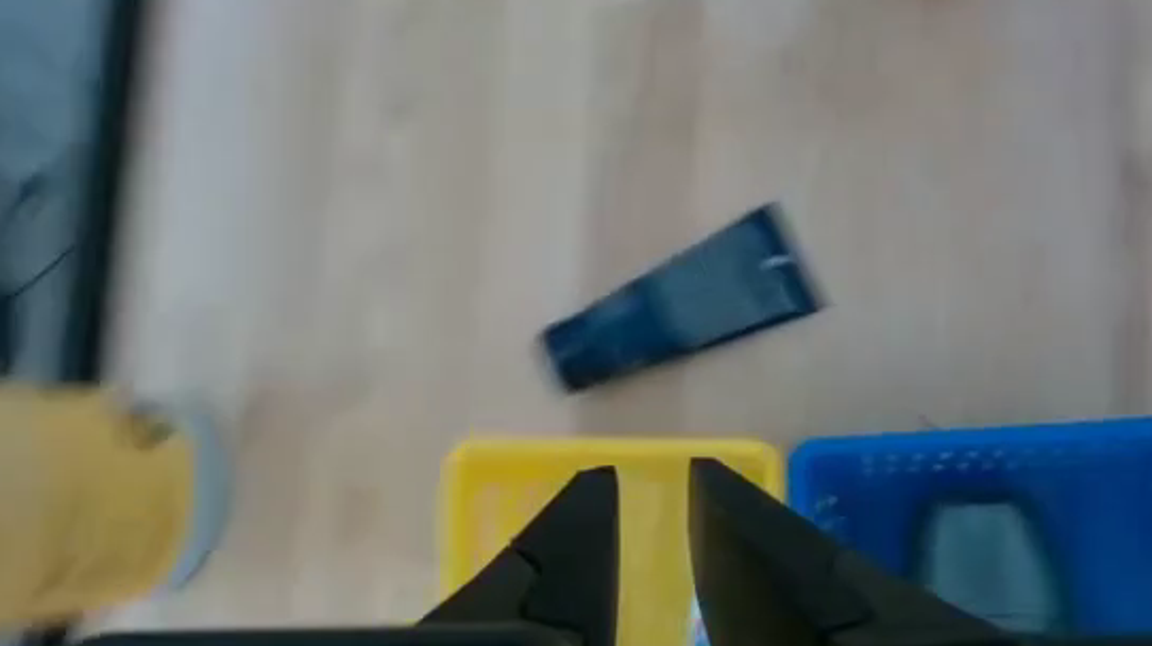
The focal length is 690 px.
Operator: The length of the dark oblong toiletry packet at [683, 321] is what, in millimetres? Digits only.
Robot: 104
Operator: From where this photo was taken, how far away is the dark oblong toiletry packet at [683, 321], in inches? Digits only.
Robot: 10.0
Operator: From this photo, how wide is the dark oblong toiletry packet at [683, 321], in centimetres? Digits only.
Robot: 3.6
